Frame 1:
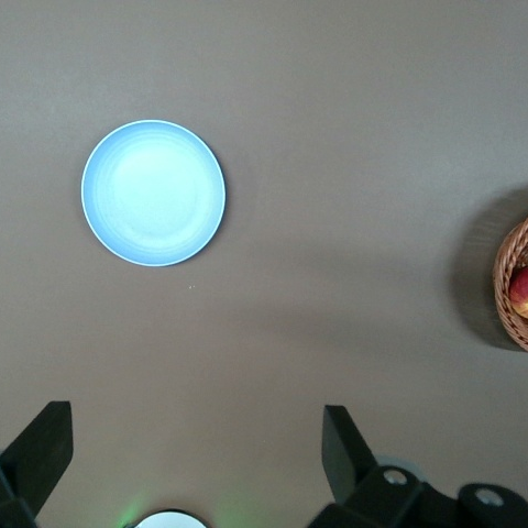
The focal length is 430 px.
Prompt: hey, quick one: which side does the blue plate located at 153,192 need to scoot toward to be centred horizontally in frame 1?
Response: right

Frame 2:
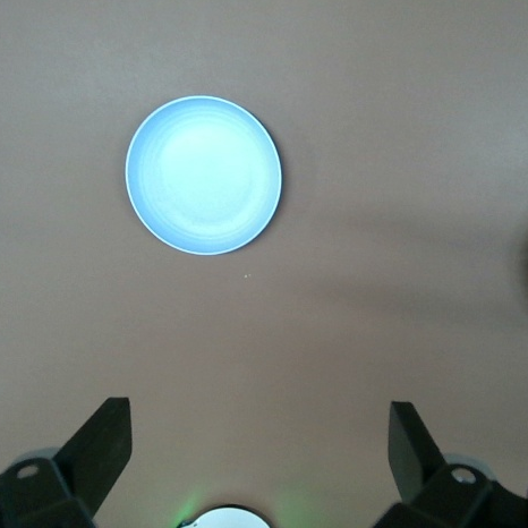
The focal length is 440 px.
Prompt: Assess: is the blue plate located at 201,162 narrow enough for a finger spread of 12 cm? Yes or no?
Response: no

